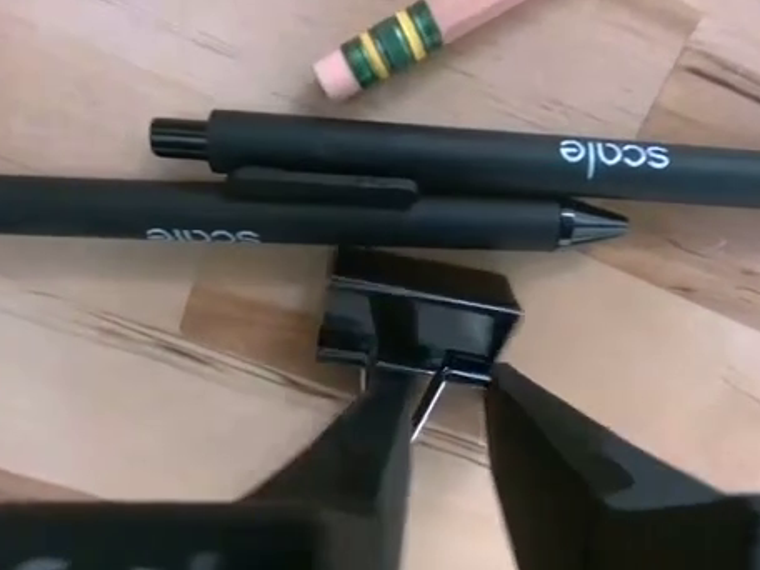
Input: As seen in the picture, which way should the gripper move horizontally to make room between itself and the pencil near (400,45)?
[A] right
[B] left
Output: A
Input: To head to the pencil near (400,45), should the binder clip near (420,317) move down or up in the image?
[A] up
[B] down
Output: A
